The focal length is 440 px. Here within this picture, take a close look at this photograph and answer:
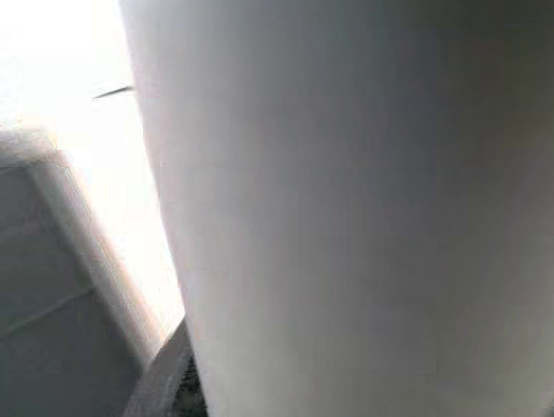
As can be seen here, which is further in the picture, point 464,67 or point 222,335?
point 222,335

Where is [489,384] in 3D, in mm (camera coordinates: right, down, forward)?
(29, 24, 57)

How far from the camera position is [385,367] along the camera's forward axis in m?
0.06

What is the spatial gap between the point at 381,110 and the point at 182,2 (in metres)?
0.02

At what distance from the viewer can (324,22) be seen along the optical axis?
3.9cm

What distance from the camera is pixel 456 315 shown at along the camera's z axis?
0.05m

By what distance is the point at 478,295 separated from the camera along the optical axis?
50 mm

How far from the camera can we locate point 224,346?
62 millimetres

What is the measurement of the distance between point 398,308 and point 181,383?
3.8 cm

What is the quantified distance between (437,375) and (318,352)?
0.052ft

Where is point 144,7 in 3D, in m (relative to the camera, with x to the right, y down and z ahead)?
(-0.013, -0.021, 0.046)

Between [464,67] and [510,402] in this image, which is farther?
[510,402]

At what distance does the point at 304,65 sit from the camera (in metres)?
0.04

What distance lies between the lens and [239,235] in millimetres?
52

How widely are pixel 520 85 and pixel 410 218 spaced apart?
1.6 centimetres

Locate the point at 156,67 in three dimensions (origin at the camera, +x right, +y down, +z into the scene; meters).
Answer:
(-0.013, -0.015, 0.049)

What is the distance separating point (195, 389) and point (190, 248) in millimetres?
25

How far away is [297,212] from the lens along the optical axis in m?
0.05

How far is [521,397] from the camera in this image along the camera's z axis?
6.0cm
